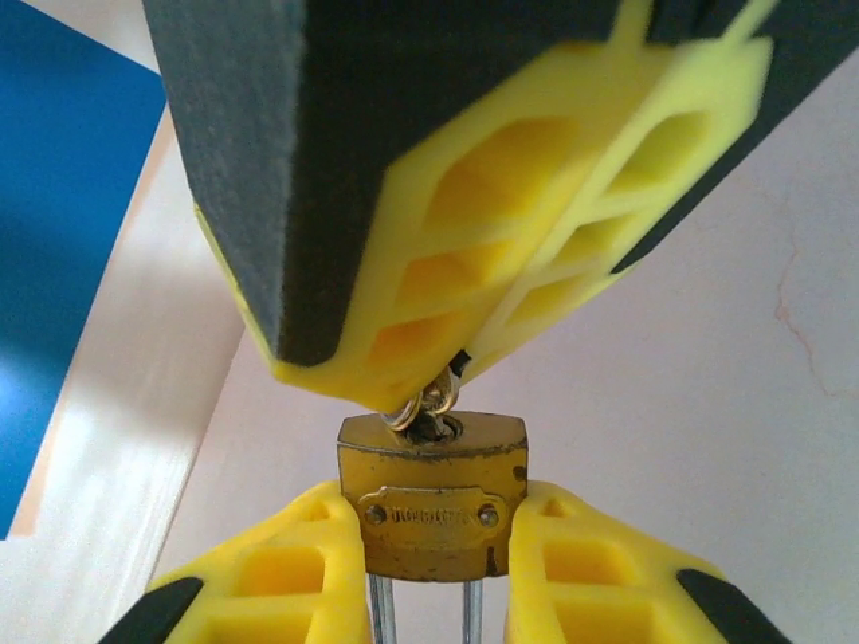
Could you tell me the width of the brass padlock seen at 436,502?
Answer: around 28 mm
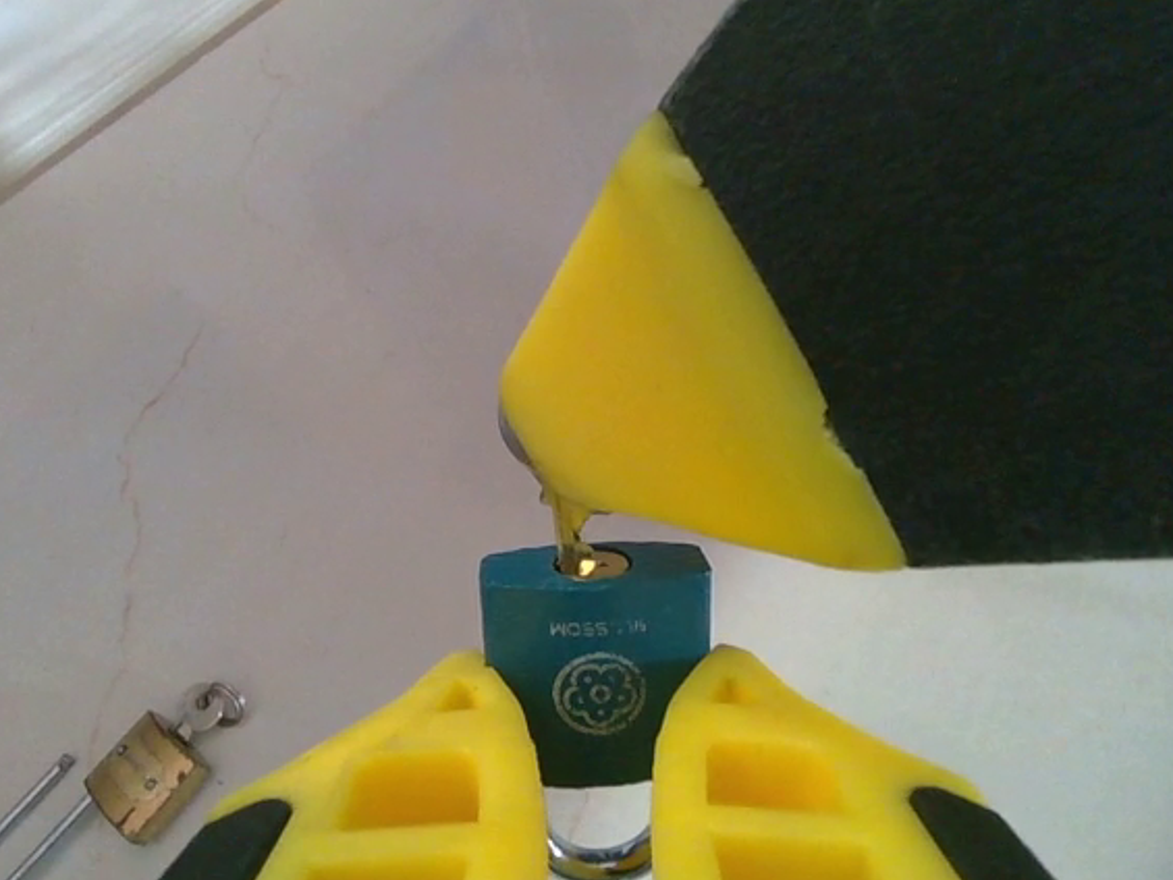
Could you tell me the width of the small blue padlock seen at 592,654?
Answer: around 22 mm
